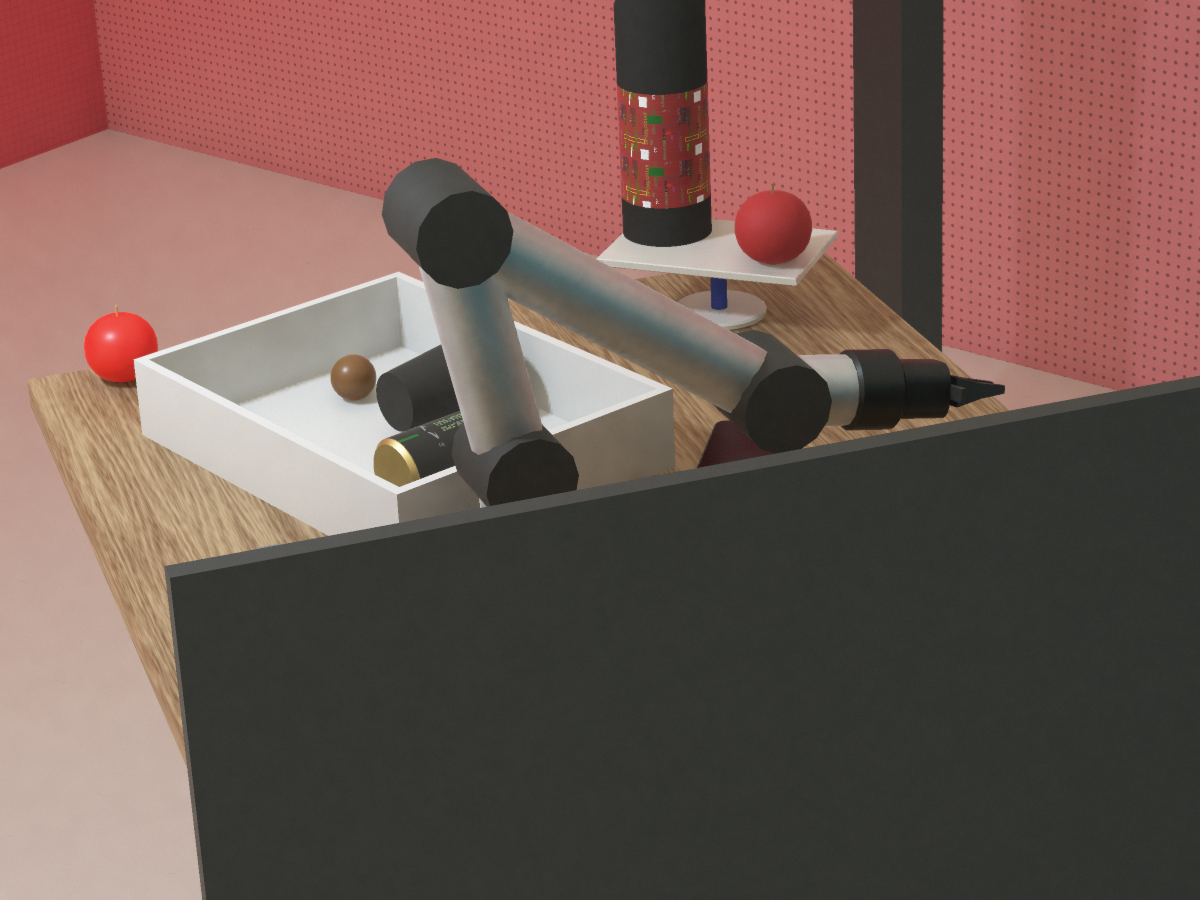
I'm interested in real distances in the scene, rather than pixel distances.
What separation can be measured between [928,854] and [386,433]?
2.145 feet

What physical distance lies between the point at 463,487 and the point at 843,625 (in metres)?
0.371

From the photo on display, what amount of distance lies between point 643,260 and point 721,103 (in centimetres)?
255.5

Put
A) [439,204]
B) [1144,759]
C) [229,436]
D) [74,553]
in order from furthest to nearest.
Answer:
1. [74,553]
2. [229,436]
3. [1144,759]
4. [439,204]

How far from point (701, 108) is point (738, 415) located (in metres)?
0.533

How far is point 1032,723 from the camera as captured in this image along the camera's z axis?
97.10 inches

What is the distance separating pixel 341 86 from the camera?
610.4 centimetres

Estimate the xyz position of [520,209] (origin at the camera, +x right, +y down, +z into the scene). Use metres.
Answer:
(-0.152, -0.461, 5.903)

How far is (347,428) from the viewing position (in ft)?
9.237

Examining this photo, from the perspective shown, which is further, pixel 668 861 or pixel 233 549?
pixel 233 549

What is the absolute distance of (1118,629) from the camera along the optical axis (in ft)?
8.063

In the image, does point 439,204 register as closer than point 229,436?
Yes

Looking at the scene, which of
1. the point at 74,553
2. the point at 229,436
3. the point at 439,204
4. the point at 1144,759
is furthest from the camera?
the point at 74,553

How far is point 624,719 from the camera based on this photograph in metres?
2.339

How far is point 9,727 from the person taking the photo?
4269 mm

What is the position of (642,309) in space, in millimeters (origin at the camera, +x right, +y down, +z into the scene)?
(34, -112, 2450)

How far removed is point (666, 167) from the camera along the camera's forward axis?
296.8 centimetres

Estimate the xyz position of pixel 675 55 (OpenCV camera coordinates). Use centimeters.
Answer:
(7.2, -37.4, 292.3)

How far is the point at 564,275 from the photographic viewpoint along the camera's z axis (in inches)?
94.80

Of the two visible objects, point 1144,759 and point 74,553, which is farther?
point 74,553

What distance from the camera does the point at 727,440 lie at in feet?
9.002

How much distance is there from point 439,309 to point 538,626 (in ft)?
0.905

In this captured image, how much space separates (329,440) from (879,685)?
0.635 m
